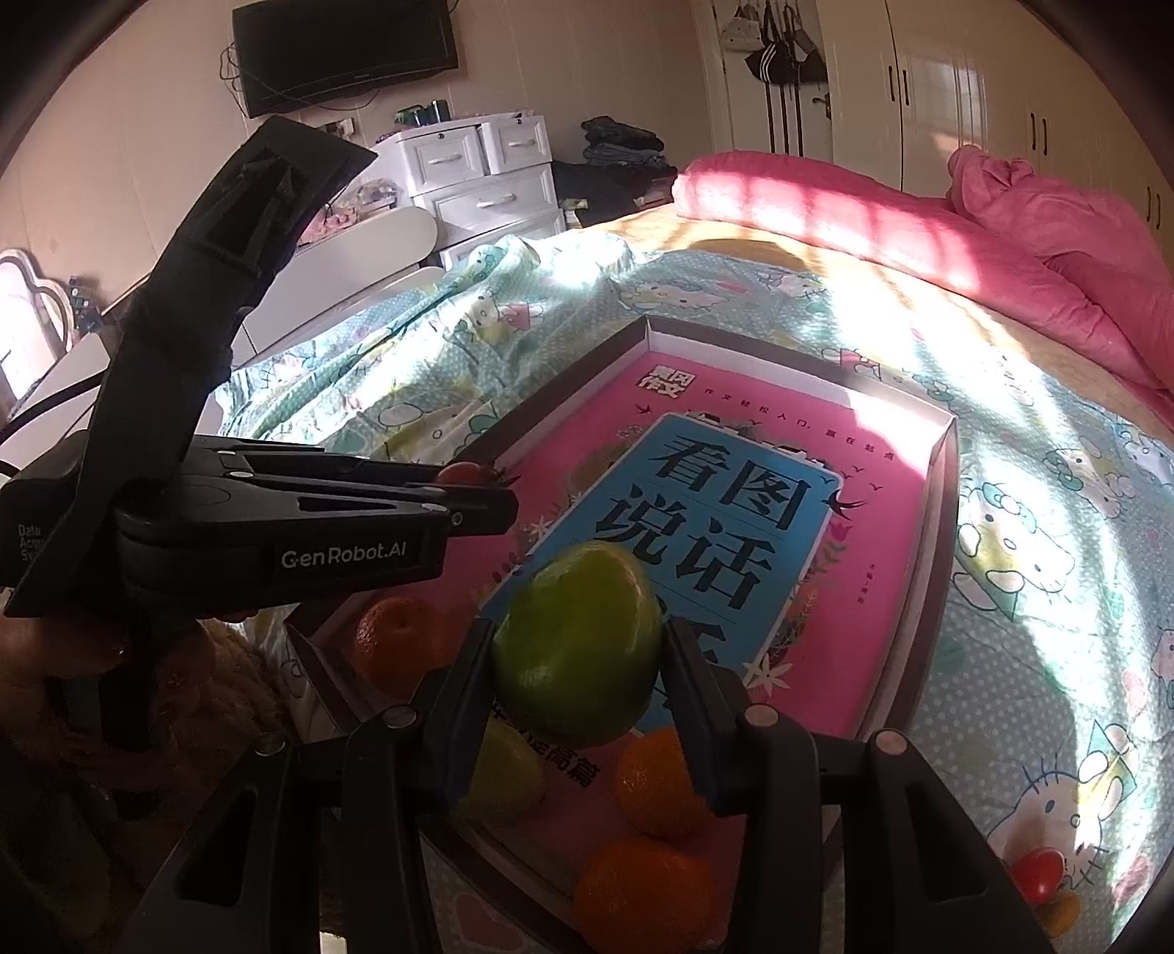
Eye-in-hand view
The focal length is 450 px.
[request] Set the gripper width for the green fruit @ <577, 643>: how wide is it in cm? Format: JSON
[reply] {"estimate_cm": 3.7}
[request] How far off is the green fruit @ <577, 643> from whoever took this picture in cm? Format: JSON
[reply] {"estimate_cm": 9.2}
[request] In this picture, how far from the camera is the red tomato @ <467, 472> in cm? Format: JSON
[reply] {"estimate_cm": 18.1}
